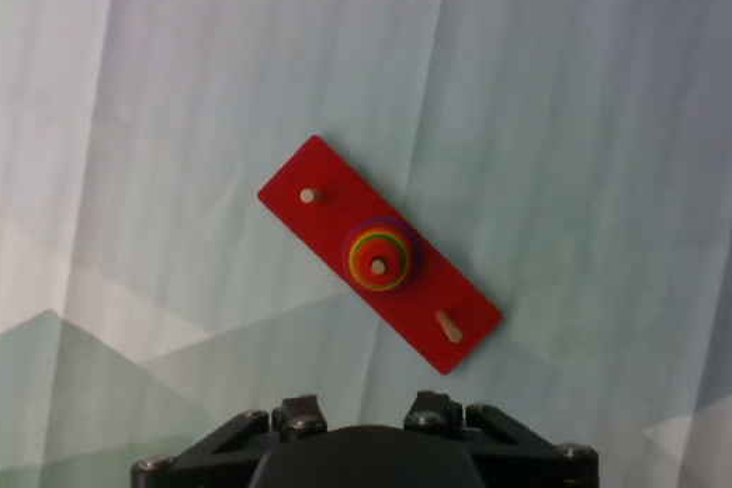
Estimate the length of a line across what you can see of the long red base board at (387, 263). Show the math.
Actual span ≈ 17.8 cm
Edges: (285, 164), (474, 346)
Span in the image = √((474 − 285)² + (346 − 164)²) = 262 px
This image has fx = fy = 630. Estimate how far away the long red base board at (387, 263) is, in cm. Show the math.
Distance = focal length × actual span / span in the image = 630 × 17.8 / 262 = 42.8 cm
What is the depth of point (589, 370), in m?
0.443
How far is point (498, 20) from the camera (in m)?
0.426
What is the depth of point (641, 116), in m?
0.430
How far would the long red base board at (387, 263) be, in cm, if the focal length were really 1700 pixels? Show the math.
Distance = focal length × actual span / span in the image = 1700 × 17.8 / 262 = 115.5 cm
